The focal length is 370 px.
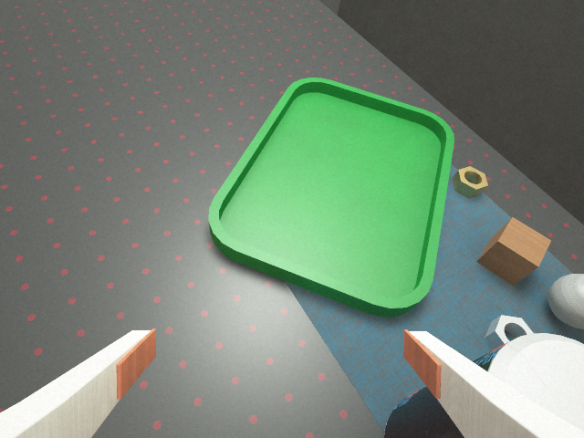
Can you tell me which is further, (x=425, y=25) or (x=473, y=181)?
(x=425, y=25)

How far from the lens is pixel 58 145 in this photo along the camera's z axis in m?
0.33

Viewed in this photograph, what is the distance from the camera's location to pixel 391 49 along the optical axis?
92.6 centimetres

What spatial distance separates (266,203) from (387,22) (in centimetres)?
80.1

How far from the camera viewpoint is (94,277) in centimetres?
26.1

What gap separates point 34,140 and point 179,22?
24.8cm

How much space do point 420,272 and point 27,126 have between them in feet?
1.21

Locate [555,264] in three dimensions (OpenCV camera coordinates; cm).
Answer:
(22.3, 3.8, 31.2)

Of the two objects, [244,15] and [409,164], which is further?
[244,15]

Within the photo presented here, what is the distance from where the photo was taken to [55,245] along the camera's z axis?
273 mm

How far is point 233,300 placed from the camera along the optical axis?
0.862ft

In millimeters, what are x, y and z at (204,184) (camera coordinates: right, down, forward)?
(-76, -30, 322)

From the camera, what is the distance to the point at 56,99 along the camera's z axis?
0.36 meters

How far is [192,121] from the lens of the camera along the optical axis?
0.37m

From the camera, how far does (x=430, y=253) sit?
0.28m

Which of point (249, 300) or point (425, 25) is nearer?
point (249, 300)

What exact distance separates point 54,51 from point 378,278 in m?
0.42
